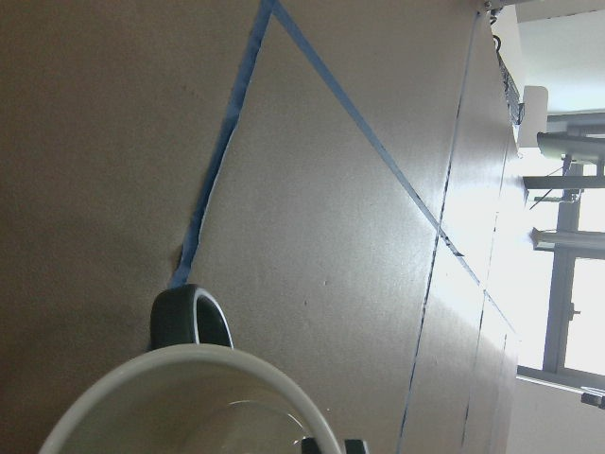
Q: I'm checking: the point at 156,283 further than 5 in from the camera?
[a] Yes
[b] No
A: [a] Yes
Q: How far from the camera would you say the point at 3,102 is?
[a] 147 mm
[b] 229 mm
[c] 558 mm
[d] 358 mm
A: [a] 147 mm
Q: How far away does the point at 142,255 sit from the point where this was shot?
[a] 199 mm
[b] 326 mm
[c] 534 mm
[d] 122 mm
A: [a] 199 mm
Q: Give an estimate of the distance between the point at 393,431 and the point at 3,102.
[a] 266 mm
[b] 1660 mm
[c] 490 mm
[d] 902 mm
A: [c] 490 mm
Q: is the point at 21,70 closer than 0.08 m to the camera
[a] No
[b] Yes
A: [a] No
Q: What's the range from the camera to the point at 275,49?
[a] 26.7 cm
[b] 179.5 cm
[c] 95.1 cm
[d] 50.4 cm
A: [a] 26.7 cm
